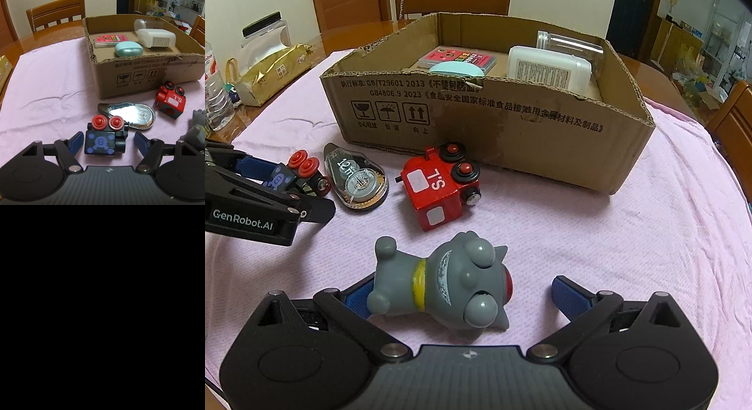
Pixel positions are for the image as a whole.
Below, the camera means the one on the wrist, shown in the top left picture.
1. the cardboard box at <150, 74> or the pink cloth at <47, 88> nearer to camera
Should be the cardboard box.
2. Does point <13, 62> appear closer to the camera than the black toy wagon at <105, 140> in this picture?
nope
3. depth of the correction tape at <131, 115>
It's roughly 6.4 inches from the lens.
